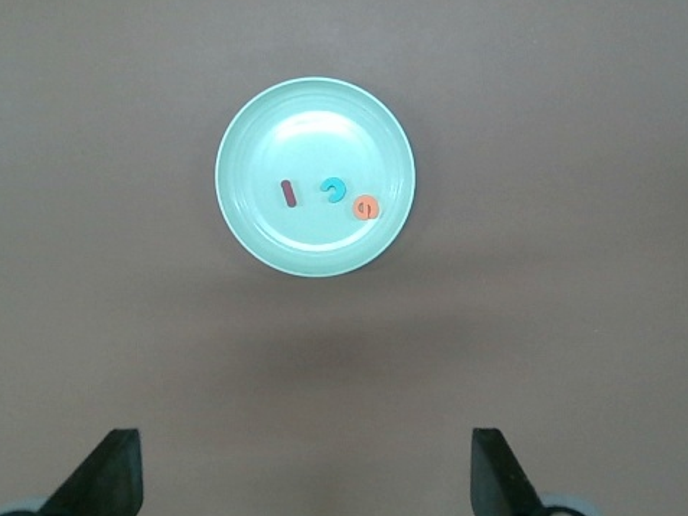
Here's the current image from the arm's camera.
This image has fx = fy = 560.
<question>distance from fingertips to the plate at pixel [315, 176]? Give it in mm. No need to be exact. Leave out the unit.</question>
<answer>422</answer>
